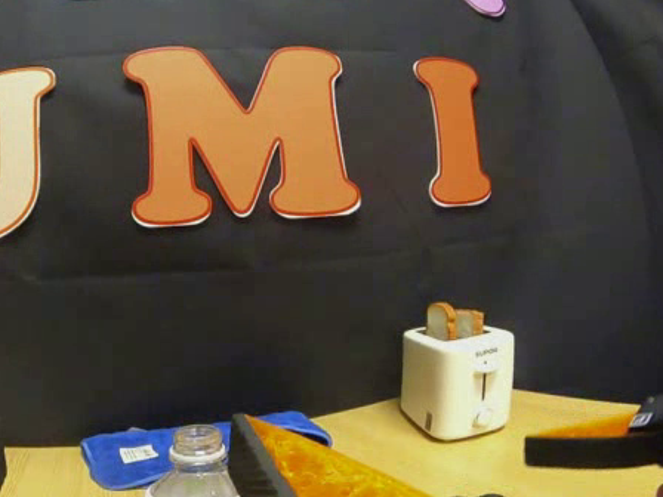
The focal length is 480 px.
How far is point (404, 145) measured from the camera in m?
0.828

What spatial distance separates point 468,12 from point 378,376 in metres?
0.876

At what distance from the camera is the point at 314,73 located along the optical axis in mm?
762

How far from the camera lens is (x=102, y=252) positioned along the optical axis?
599mm

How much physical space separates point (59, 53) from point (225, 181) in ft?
1.225

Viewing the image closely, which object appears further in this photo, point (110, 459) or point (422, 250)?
point (422, 250)

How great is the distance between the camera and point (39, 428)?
1.859 ft

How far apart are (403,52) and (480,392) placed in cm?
67.7

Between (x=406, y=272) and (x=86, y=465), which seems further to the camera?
(x=406, y=272)

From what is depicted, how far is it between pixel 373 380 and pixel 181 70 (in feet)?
2.193

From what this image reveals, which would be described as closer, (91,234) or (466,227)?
(91,234)

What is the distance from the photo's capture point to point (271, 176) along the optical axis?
0.713 m

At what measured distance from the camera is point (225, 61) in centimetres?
70.5

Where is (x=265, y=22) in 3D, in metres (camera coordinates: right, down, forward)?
(-0.082, -0.451, 0.760)

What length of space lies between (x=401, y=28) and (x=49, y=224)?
78.4 cm

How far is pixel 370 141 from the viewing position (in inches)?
31.65

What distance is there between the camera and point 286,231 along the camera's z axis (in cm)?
72.3

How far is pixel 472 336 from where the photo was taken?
710mm

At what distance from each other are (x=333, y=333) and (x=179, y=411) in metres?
0.283

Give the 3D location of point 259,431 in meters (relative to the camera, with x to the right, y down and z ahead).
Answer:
(-0.018, 0.067, 0.144)

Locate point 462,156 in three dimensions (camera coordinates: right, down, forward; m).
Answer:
(0.260, -0.182, 0.862)
